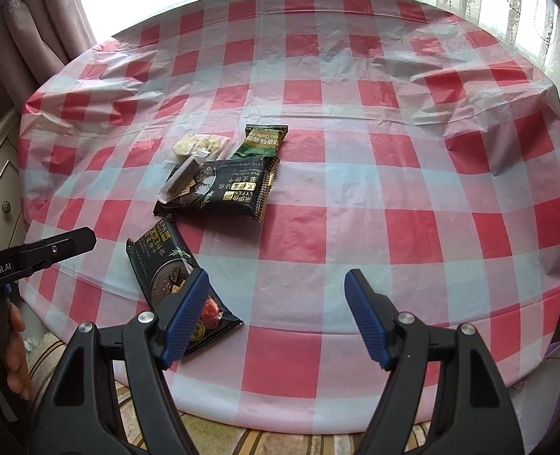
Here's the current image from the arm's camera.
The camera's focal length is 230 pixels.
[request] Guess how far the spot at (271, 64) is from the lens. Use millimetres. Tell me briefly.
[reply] The z-distance from the camera to the spot at (271, 64) is 307 mm.
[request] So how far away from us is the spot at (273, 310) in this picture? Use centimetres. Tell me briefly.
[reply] The distance between the lens and the spot at (273, 310) is 17.1 cm.
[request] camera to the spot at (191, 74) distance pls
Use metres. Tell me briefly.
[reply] The range from the camera to the spot at (191, 74) is 0.333 m.
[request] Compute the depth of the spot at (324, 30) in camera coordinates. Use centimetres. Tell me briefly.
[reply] The distance between the lens and the spot at (324, 30) is 28.6 cm.
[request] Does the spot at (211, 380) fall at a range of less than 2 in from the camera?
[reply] no
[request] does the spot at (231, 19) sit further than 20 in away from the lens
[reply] no
